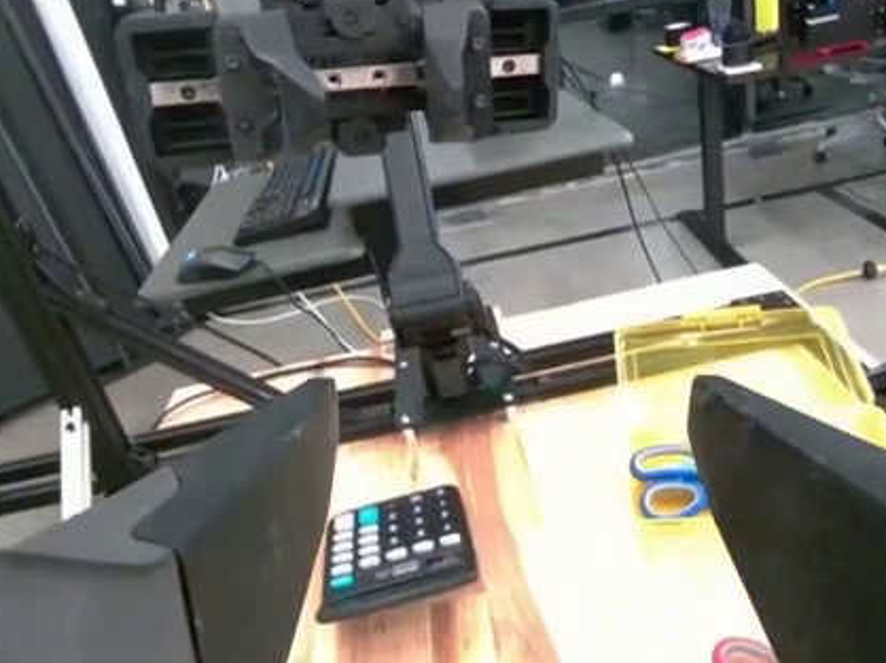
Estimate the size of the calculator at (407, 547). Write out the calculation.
Physical span ≈ 11.2 cm
Edge pixels: (325, 570), (466, 532)
Apparent span = √((466 - 325)² + (570 - 532)²) = 146 px
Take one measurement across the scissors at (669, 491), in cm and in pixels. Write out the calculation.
Physical span ≈ 6.2 cm
Edge pixels: (658, 446), (677, 518)
Apparent span = √((677 - 658)² + (518 - 446)²) = 74 px
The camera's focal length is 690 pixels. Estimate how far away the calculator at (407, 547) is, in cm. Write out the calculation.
Distance from the camera = focal length · physical span / apparent span = 690 · 11.2 / 146 = 52.9 cm
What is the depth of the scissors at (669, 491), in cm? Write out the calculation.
Distance from the camera = focal length · physical span / apparent span = 690 · 6.2 / 74 = 57.8 cm
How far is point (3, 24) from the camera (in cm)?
274.9
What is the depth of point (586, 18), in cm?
335.0
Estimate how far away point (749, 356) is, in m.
0.698
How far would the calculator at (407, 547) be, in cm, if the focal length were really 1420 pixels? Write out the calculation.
Distance from the camera = focal length · physical span / apparent span = 1420 · 11.2 / 146 = 108.9 cm
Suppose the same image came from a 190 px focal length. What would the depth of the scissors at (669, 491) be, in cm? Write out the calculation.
Distance from the camera = focal length · physical span / apparent span = 190 · 6.2 / 74 = 15.9 cm
